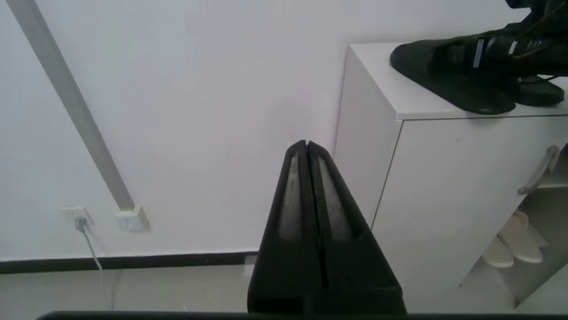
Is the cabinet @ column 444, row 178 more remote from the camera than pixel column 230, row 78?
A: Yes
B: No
B

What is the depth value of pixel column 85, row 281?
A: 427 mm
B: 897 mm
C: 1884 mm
B

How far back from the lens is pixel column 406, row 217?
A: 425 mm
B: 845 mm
A

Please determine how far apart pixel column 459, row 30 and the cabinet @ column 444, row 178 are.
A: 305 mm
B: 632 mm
A

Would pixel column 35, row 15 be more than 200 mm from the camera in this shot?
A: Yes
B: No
A

